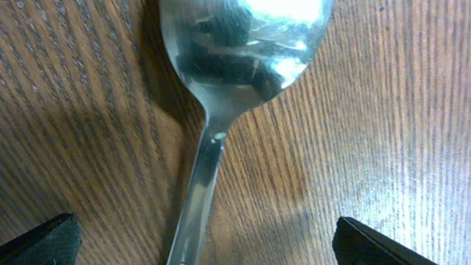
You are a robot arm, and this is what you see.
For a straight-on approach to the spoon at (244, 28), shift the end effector 0.9 cm to the right and 6.7 cm up.
